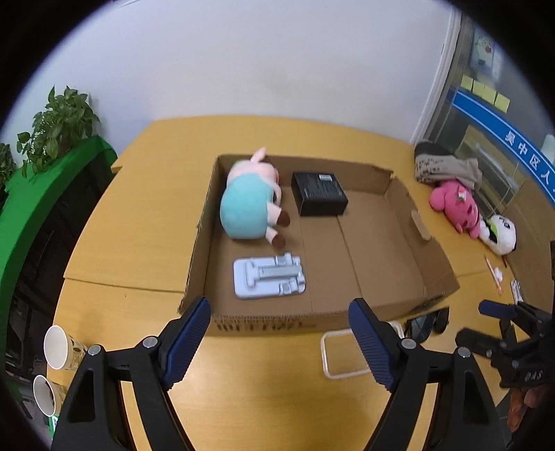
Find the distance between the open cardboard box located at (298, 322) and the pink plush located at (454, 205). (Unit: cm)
about 59.3 centimeters
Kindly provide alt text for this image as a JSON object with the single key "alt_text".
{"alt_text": "Black gripper fingers in front of an open cardboard box containing a plush toy and other items on a wooden table"}
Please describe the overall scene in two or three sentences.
An open cardboard box rests on a yellowish wooden table and holds a plush toy, a small black box and a grey and white object. Black gripper fingers reach in from the bottom of the view, and another black mechanical device is visible at the right edge. Further plush toys lie to the right of the box, while a leafy plant stands on a green surface at the left.
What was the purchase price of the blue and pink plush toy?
The photo cannot show its price.
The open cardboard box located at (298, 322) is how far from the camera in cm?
about 23.9 centimeters
